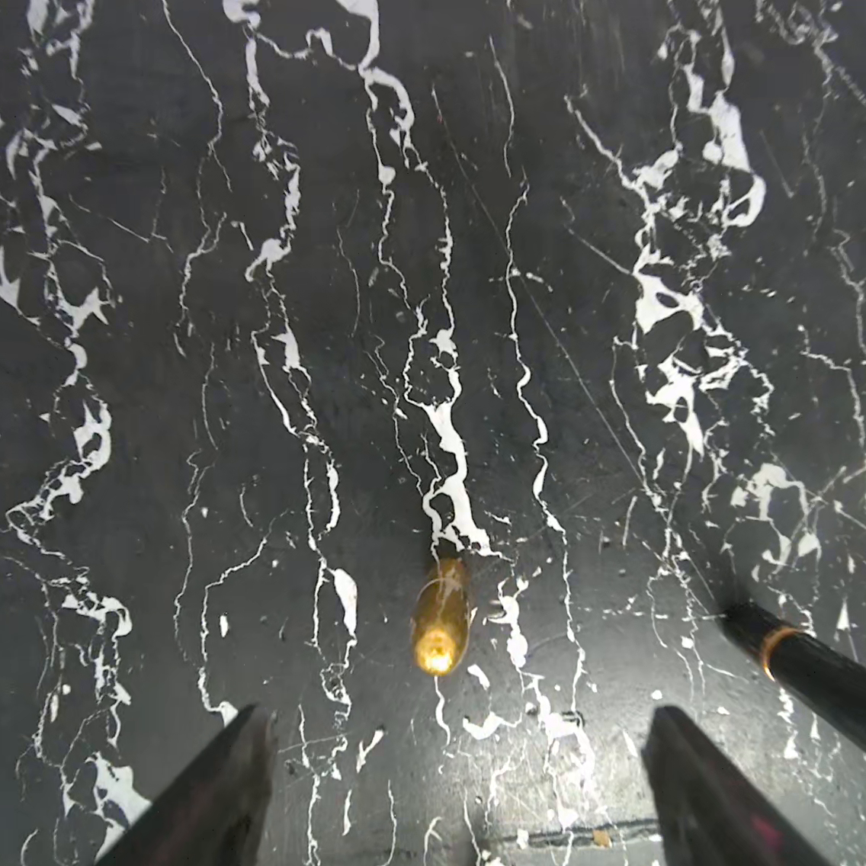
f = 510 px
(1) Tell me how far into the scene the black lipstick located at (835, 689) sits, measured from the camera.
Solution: Roughly 0.154m.
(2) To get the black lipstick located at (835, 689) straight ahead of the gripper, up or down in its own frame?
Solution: Down.
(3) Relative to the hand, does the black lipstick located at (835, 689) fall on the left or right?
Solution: Right.
